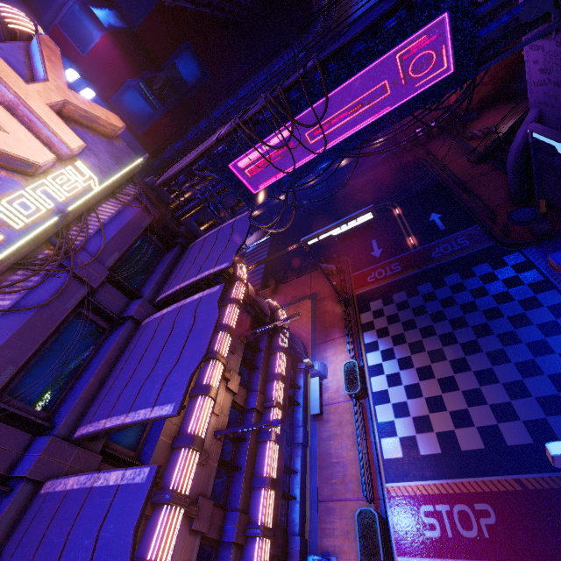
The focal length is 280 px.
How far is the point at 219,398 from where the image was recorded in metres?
12.5

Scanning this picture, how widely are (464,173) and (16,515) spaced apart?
1363 inches

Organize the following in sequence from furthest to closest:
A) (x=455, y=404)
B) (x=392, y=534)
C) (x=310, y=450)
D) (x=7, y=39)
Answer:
(x=310, y=450) > (x=455, y=404) > (x=392, y=534) > (x=7, y=39)

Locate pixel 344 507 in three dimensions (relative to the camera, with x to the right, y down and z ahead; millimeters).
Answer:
(3185, 11202, 13867)

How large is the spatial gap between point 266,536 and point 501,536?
8.95 meters

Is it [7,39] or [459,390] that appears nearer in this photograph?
[7,39]

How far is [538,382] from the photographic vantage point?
43.2ft

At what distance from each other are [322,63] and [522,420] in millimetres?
18629

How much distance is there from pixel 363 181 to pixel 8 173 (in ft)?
120

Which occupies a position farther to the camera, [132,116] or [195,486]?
[132,116]

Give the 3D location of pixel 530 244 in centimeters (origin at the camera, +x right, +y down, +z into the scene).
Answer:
(1623, -236, 1819)

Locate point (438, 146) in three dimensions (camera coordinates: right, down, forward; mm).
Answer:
(18508, -15637, 32812)

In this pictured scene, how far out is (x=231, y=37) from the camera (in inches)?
1748

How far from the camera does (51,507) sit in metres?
5.73

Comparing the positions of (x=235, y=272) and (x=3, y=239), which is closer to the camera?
(x=3, y=239)

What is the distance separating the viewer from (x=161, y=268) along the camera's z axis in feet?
41.4

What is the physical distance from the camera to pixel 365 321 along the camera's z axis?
21.4m

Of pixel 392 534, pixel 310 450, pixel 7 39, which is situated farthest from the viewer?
pixel 310 450

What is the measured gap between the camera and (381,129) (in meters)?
15.7

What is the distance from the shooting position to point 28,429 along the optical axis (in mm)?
7281

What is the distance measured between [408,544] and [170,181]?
22121 millimetres

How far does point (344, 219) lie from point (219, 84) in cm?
3956

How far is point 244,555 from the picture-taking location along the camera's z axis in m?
10.6
